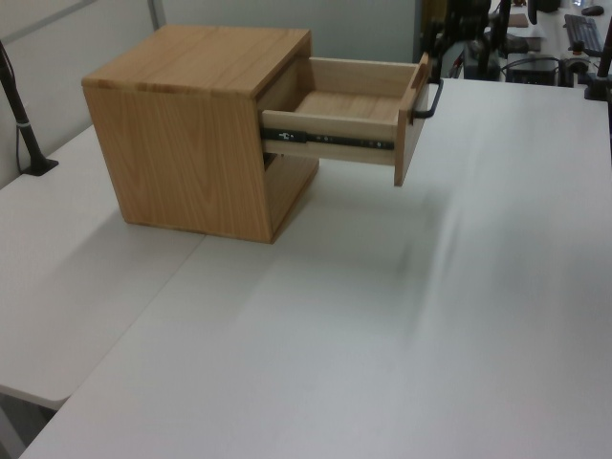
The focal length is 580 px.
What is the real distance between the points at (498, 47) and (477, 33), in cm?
5.9
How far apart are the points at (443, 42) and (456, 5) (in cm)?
6.7
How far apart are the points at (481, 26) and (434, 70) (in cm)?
10.6
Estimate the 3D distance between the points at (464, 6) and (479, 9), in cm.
2.6
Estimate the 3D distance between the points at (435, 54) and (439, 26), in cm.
4.8
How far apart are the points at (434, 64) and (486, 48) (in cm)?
9.8
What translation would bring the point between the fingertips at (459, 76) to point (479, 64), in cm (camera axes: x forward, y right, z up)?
0.6, 3.8, 2.3
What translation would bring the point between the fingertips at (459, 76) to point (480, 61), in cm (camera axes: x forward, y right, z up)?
0.2, 3.9, 2.7
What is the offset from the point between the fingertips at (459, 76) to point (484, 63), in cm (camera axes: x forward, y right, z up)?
-0.9, 4.3, 2.0
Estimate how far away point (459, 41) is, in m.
1.017
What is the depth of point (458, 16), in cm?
99.1
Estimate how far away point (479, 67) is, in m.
1.072
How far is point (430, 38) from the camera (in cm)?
99.8
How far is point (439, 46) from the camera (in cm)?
103.1
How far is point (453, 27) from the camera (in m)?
0.999
